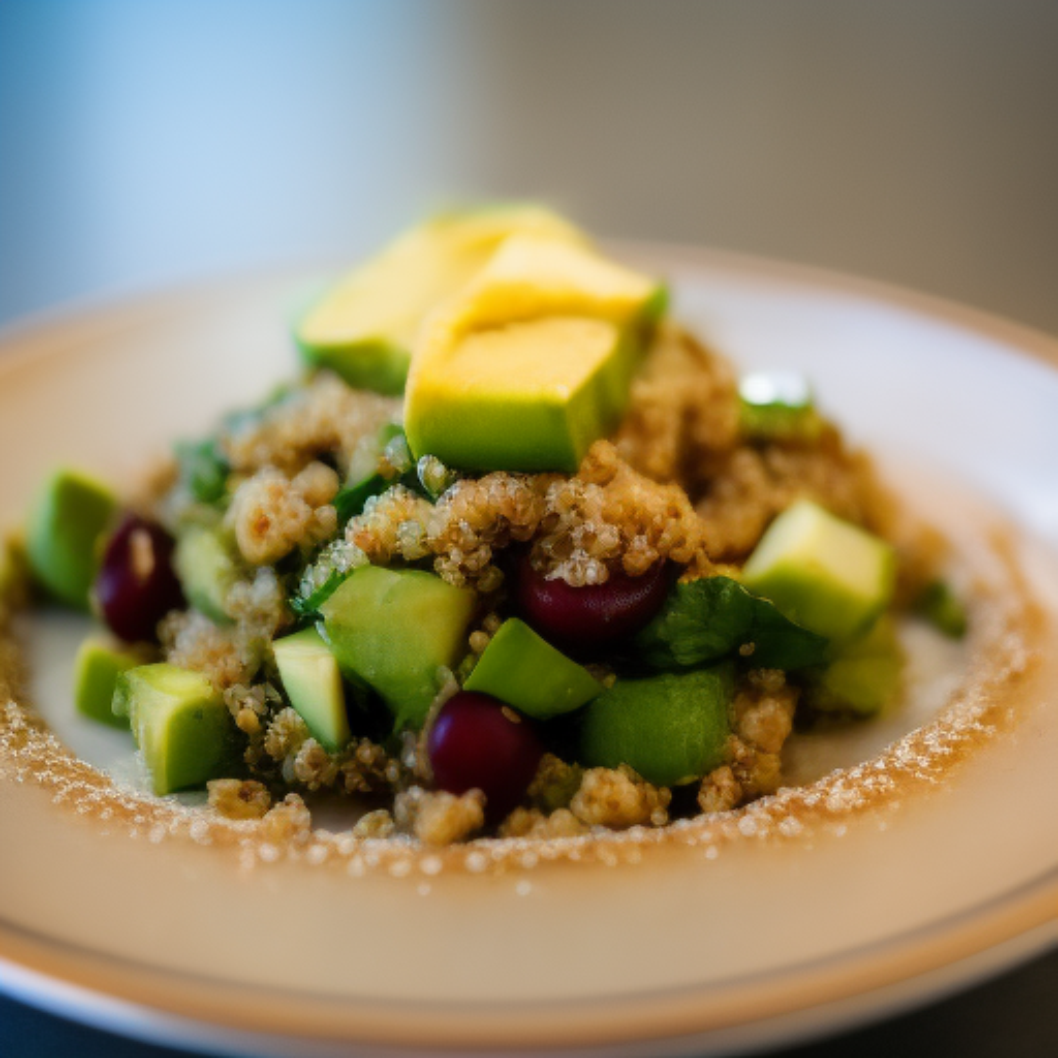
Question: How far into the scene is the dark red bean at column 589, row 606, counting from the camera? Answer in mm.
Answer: 218 millimetres from the camera.

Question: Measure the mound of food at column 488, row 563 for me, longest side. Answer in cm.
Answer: close to 10.5 centimetres

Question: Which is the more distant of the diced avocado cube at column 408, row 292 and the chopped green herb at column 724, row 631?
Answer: The diced avocado cube, by depth.

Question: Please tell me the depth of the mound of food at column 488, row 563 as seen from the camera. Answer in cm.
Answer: Approximately 22.1 centimetres.

